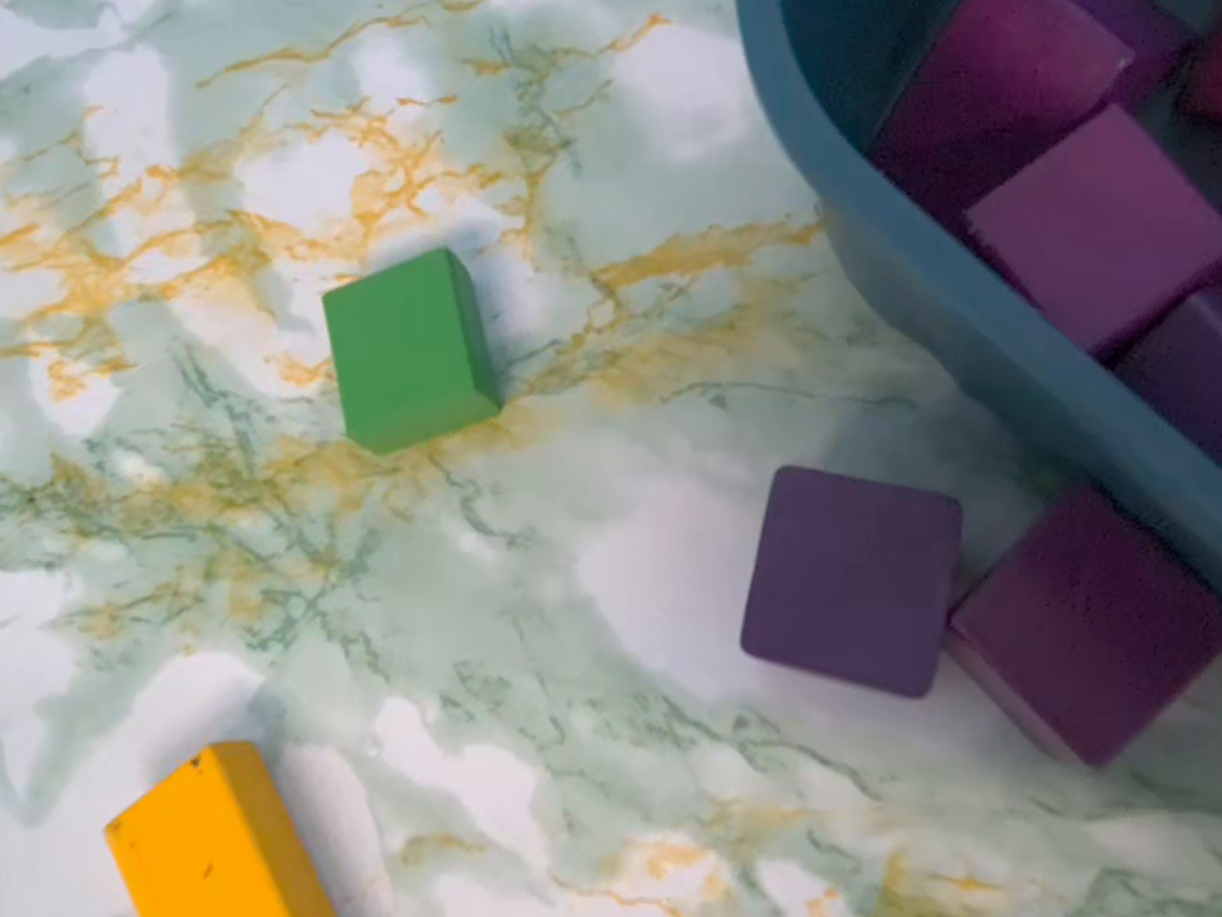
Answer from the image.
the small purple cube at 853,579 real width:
3.0 cm
